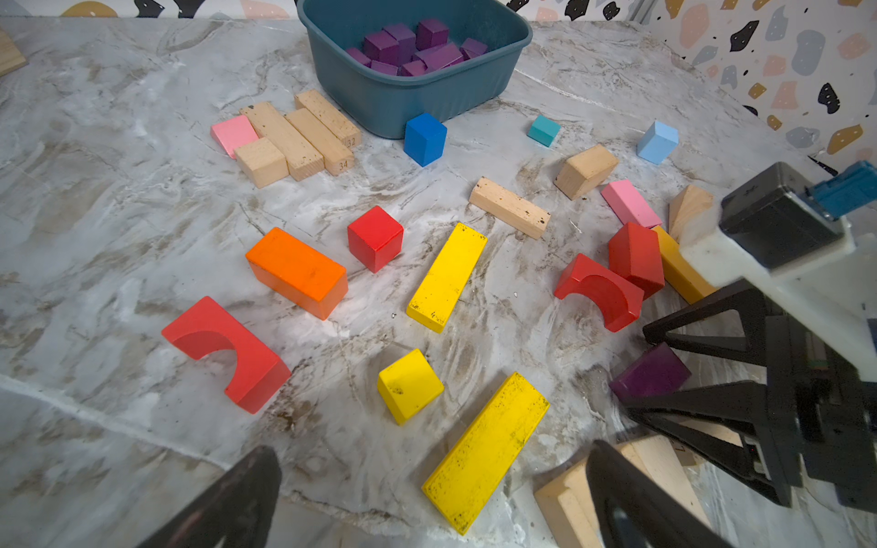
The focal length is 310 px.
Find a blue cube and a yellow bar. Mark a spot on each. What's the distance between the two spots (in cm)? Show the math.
Blue cube: at (659, 141), depth ≈ 36.6 cm
Yellow bar: at (461, 486), depth ≈ 16.5 cm
Gap in the image plane ≈ 36.3 cm
Depth gap = 36.6 − 16.5 = 20.1 cm
Distance = √(gap in the image plane² + depth gap²) = √(36.3² + 20.1²) = 41.5 cm
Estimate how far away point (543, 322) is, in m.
0.24
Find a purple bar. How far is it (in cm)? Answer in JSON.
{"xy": [656, 375], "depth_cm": 22.2}
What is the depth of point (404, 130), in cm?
30.3
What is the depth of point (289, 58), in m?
0.35
